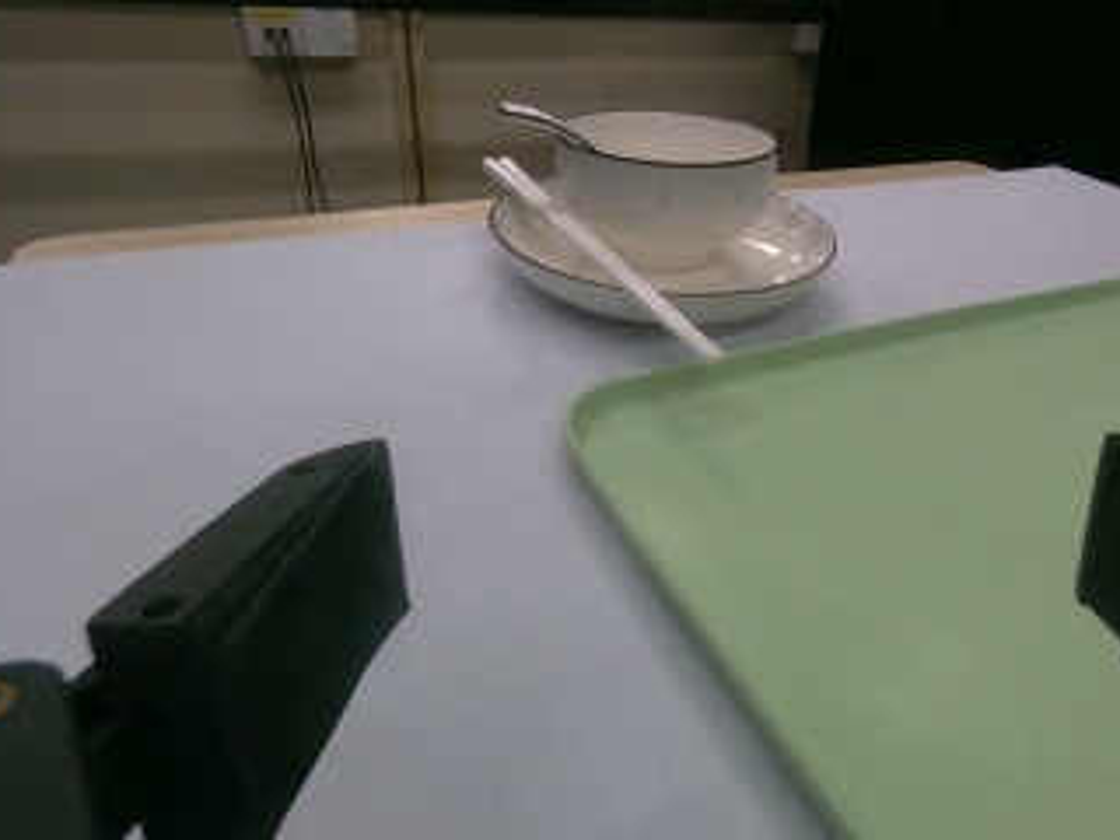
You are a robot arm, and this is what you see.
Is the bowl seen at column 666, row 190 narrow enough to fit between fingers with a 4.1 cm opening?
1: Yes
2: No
2

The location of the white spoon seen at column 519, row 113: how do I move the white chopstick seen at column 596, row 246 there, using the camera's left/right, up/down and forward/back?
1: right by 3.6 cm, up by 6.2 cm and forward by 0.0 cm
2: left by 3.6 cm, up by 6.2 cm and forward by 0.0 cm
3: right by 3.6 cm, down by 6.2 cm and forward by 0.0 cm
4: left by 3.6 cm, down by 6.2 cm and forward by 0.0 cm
2

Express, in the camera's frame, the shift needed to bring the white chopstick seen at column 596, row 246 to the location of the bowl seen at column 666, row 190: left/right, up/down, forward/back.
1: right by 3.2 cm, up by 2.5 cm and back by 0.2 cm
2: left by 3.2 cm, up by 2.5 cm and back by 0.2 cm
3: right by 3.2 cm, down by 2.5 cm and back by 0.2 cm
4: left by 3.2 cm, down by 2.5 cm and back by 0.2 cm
1

